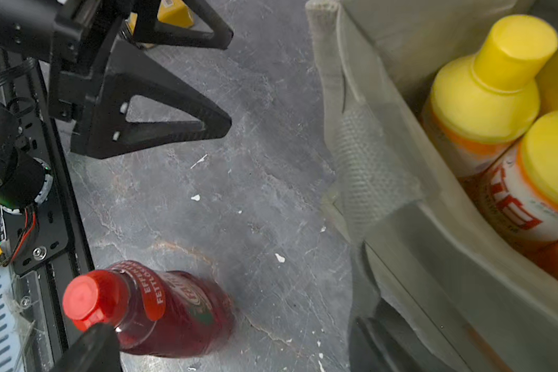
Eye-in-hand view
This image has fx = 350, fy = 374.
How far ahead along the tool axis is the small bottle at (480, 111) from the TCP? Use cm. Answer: approx. 11.5 centimeters
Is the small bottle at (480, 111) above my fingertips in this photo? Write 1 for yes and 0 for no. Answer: 1
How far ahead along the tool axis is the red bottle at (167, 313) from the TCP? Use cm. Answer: approx. 9.0 centimeters
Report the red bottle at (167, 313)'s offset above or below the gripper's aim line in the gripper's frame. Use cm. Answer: 10.6 centimeters down
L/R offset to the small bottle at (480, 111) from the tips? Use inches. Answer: 5.2 inches to the right
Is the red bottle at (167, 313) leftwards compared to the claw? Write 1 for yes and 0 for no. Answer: 1
